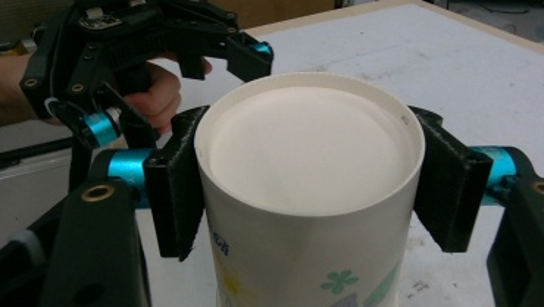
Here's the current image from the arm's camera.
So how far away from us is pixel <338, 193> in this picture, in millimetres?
72
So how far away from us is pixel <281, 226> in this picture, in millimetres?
68
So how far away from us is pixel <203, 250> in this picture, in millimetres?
225
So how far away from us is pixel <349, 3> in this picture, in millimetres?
1899
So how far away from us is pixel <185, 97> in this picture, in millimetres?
378
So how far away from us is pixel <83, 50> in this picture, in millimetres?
189
